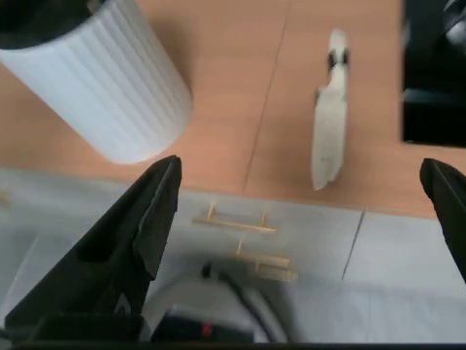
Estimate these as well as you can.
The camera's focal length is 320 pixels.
The physical width of the knife comes out to 4 centimetres.
Relative to the camera, the knife sits at a depth of 42 centimetres.
